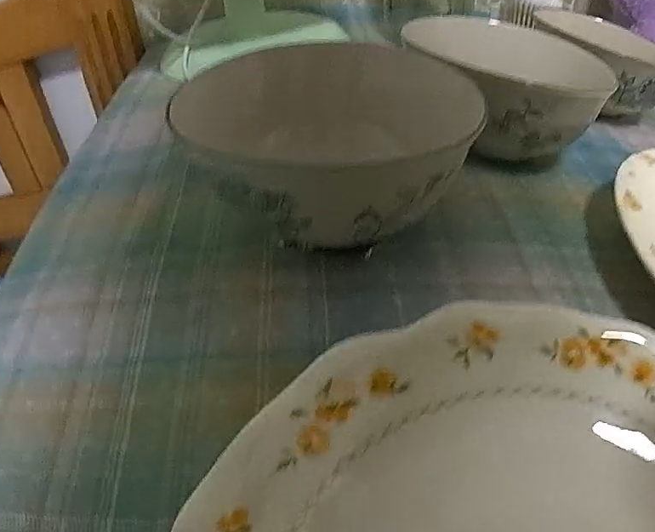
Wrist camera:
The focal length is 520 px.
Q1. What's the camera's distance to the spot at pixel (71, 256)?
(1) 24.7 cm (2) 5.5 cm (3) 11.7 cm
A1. 1

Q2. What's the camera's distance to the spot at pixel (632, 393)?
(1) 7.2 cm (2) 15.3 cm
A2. 2

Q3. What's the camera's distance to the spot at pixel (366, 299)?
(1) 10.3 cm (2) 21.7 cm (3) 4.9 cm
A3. 2

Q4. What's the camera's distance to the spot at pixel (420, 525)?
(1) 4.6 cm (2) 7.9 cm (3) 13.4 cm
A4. 3

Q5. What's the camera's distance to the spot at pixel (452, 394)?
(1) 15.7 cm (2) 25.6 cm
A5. 1

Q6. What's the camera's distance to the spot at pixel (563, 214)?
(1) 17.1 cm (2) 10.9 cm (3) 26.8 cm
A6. 3

